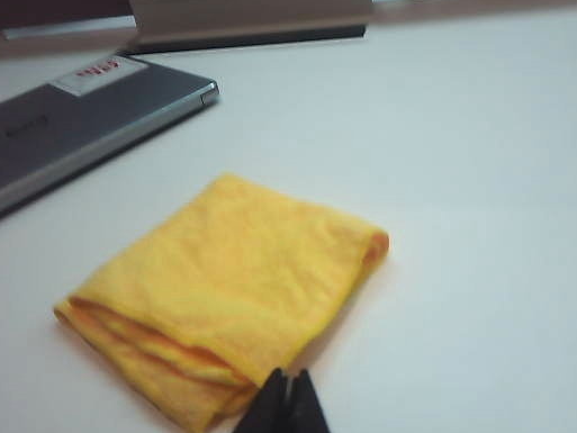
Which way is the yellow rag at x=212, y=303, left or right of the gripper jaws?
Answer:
Left
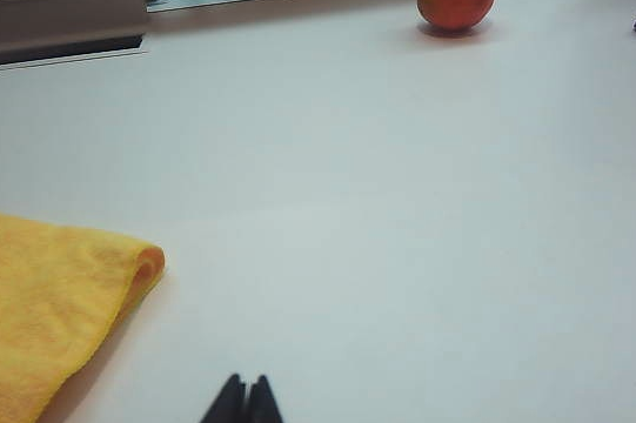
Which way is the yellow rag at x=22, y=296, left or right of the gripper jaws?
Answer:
Left
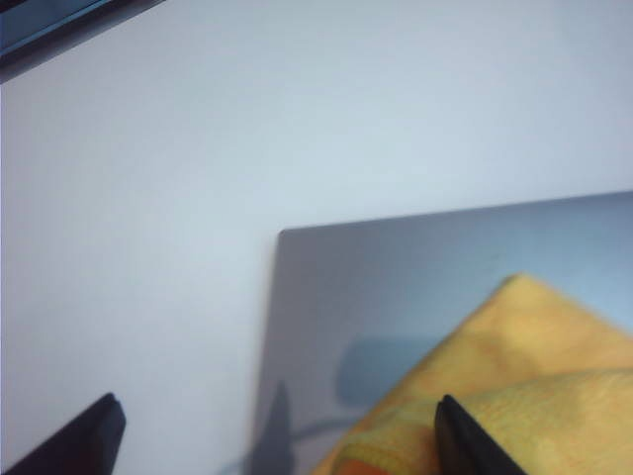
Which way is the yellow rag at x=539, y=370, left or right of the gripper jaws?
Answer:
Right
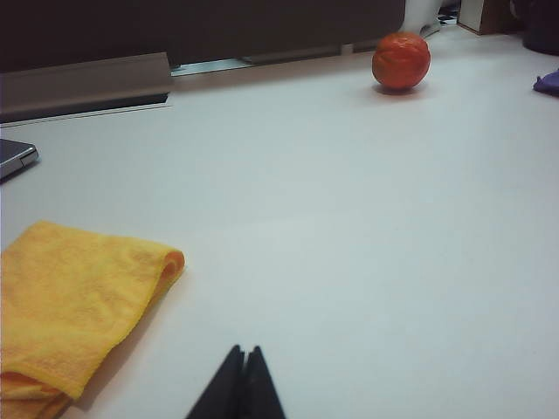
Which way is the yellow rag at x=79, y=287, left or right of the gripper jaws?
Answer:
Left
